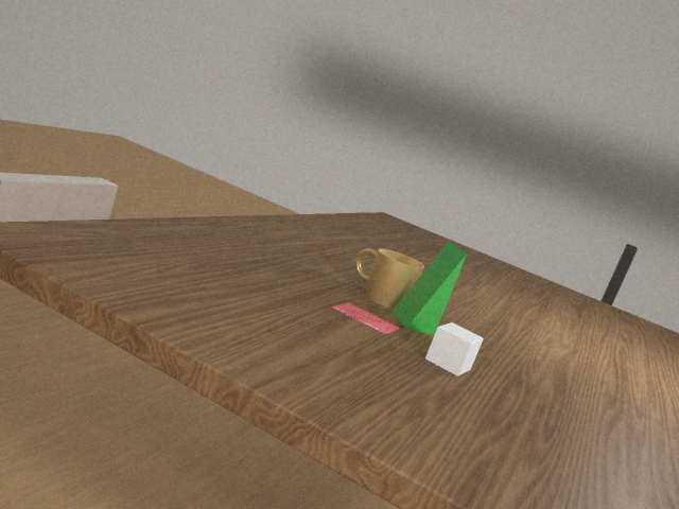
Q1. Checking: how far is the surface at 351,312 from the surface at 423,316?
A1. 104 millimetres

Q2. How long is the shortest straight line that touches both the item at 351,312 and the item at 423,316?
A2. 15 millimetres

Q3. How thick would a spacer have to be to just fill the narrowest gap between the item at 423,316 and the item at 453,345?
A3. 72 millimetres

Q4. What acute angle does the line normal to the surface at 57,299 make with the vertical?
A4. 90°

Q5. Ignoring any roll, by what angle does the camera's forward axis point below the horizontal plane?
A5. 12°

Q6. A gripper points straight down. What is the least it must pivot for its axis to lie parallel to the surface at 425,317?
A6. 0°

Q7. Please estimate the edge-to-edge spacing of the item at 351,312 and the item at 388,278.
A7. 66 millimetres

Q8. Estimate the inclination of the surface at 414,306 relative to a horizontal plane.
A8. 70°

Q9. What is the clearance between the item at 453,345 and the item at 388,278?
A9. 149 millimetres

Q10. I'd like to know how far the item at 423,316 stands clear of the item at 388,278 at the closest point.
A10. 11 millimetres

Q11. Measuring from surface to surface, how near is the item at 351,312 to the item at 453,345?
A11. 67 millimetres

